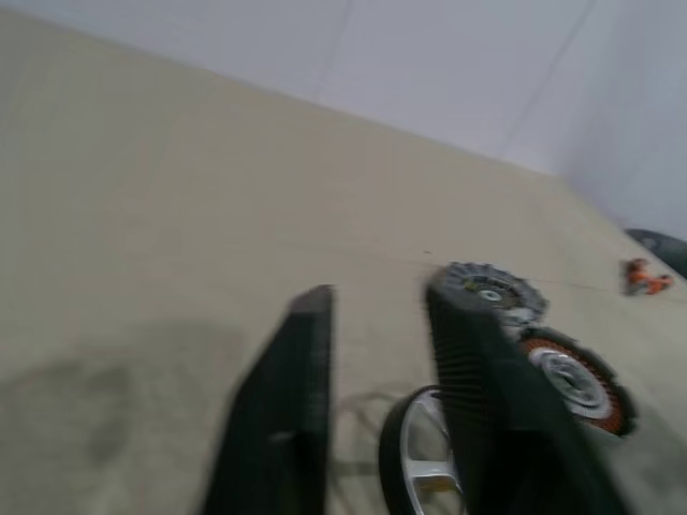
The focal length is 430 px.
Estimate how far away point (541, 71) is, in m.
0.812
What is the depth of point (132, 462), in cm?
17.4
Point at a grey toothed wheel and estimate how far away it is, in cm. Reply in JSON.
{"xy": [521, 306], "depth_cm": 37.2}
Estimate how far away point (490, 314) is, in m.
0.080
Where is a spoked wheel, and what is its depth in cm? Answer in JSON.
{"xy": [581, 376], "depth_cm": 32.2}
